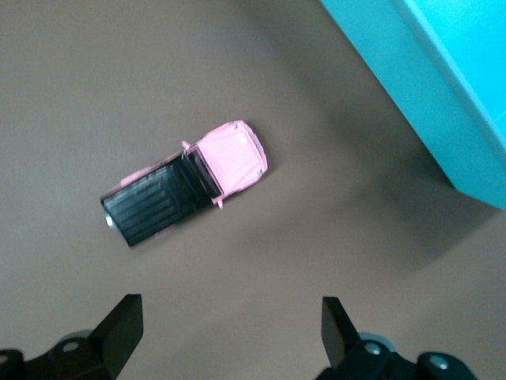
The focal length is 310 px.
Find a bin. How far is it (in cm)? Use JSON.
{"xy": [443, 119], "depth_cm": 19.3}
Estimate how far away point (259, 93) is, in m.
0.24
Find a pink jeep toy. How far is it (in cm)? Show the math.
Location: (187, 184)
Edges: (106, 217), (262, 148)
Span in the image = √((262 - 106)² + (217 - 148)²) = 171 px
True span ≈ 13.1 cm
Distance = focal length · true span / span in the image = 310 · 13.1 / 171 = 23.7 cm
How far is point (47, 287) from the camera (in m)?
0.27
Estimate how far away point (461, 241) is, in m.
0.25
